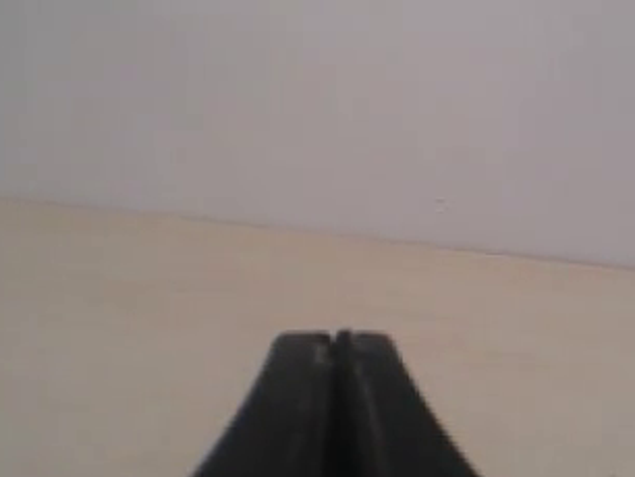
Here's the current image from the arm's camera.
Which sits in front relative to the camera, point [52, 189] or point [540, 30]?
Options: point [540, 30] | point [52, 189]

point [540, 30]

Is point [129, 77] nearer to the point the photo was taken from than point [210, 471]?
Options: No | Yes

No

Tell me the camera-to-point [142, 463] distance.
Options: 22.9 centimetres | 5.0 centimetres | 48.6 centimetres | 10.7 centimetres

48.6 centimetres

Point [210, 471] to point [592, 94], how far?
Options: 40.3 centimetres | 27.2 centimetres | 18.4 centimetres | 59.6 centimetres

59.6 centimetres

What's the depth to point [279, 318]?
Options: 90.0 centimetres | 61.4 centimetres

61.4 centimetres

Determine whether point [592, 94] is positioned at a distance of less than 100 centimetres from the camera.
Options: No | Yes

Yes

